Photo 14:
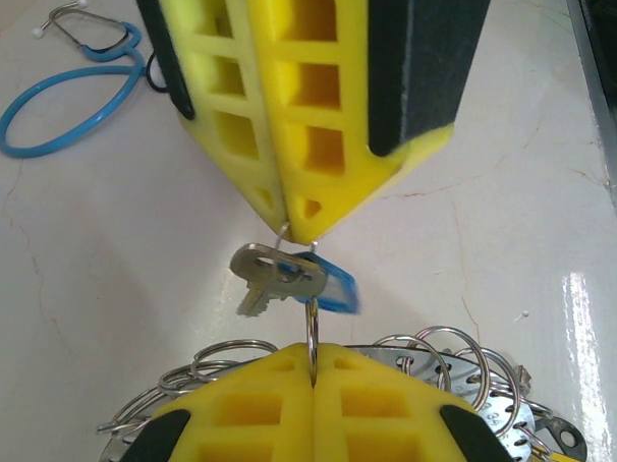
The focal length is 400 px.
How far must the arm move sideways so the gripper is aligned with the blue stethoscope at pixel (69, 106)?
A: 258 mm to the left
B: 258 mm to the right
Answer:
A
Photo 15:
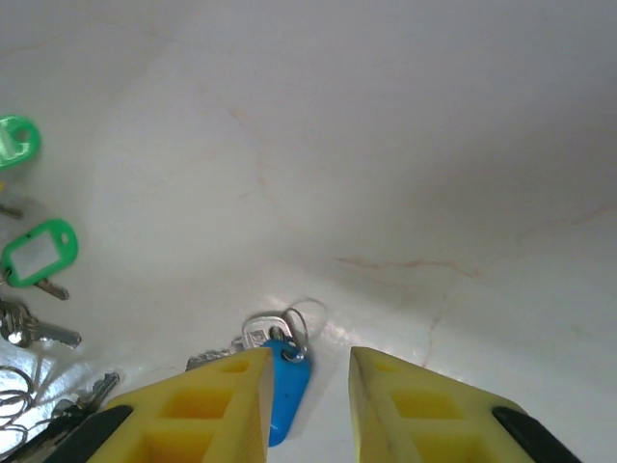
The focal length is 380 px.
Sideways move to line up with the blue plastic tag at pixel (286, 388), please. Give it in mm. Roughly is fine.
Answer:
9 mm to the left
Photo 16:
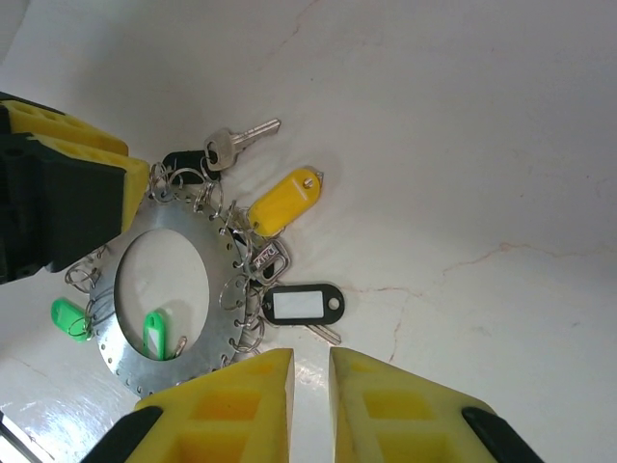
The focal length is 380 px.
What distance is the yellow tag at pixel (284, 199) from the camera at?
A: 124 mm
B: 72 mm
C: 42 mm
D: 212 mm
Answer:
D
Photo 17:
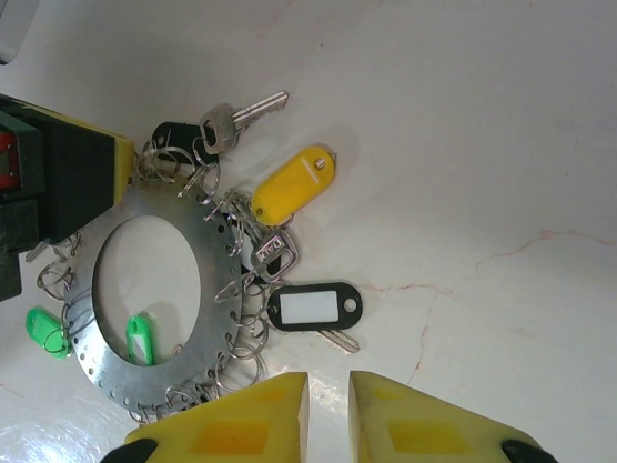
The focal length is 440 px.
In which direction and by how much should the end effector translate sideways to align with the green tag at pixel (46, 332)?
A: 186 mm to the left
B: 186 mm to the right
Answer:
A
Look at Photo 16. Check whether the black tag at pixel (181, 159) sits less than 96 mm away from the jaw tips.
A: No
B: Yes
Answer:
A
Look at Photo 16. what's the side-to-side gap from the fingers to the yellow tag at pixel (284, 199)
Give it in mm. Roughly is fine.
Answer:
15 mm to the left
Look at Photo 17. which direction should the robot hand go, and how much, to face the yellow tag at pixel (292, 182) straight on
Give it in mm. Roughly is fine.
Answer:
17 mm to the left / 2 mm up
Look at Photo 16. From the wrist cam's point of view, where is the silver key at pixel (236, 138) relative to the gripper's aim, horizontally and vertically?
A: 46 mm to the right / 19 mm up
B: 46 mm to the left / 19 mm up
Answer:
B
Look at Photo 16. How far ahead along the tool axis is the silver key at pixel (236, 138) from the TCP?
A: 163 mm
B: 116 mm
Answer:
A
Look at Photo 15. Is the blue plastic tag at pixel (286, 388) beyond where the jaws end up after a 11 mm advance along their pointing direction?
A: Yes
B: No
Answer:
A
